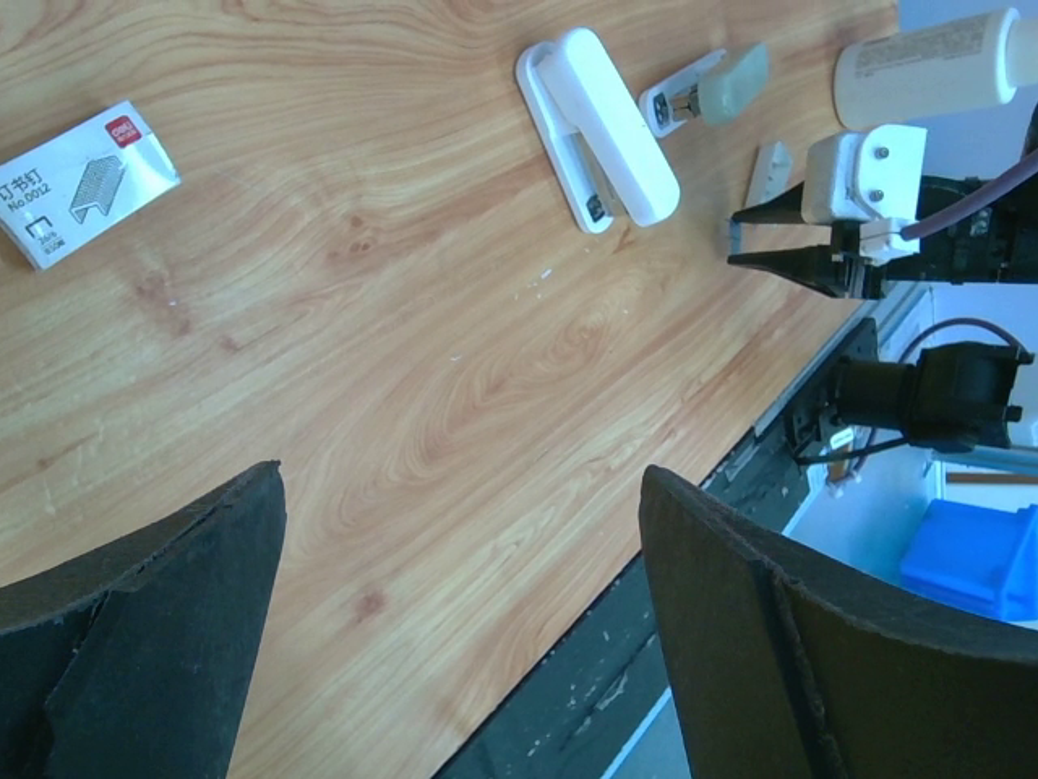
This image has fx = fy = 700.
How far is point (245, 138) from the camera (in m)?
0.269
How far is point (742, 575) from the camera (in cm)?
9.4
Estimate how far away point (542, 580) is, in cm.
41.8
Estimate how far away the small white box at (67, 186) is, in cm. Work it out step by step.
Actual size ≈ 5.4 cm
Edges: (3, 227), (151, 133)
Apparent size = √((151 - 3)² + (227 - 133)²) = 175 px
Distance = focal length × actual size / apparent size = 700 × 5.4 / 175 = 21.6 cm
